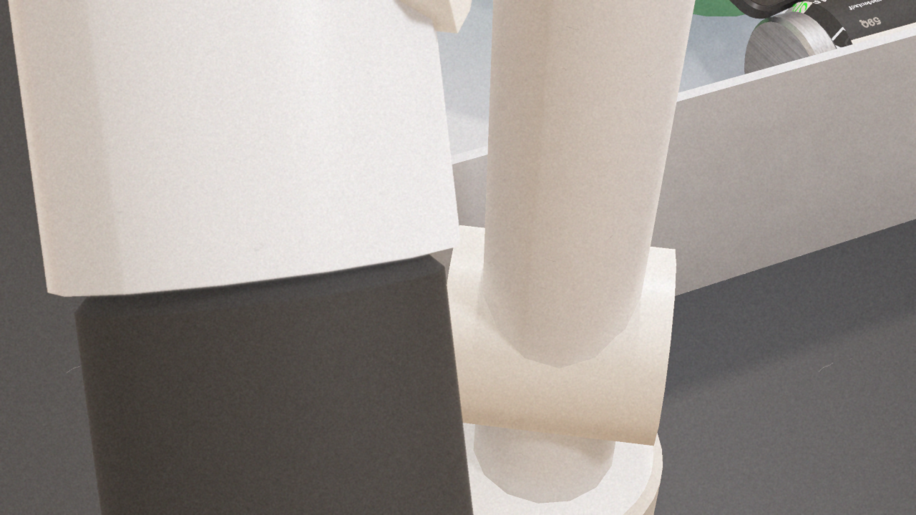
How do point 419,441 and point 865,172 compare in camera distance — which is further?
point 865,172

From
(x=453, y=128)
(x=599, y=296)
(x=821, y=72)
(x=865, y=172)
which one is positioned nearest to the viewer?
(x=599, y=296)

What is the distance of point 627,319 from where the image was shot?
20.55 inches

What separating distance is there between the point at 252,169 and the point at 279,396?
27 mm

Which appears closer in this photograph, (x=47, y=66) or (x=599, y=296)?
(x=47, y=66)

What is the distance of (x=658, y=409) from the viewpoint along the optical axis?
0.53 meters

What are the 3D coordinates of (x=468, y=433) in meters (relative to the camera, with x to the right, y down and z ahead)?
(0.004, 0.068, 0.610)

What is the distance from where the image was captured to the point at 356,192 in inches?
7.30

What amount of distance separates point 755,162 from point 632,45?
0.910 feet

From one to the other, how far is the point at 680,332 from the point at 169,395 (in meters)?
0.53

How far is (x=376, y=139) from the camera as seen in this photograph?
0.19 m

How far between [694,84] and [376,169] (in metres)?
0.64

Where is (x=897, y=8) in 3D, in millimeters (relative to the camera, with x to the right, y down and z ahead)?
(204, -115, 732)

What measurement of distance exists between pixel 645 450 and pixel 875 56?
19.2 centimetres

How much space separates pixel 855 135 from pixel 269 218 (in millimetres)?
541

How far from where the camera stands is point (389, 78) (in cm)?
18.8

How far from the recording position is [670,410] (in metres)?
0.67

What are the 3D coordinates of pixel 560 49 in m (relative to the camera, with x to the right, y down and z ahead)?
(0.026, -0.053, 0.405)

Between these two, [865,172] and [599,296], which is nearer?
[599,296]

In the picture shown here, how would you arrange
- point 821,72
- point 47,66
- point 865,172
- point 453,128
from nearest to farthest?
point 47,66 < point 821,72 < point 865,172 < point 453,128

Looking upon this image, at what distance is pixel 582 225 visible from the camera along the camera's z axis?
463mm

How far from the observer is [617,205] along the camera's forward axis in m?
0.46

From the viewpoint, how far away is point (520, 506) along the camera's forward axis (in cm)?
58.7
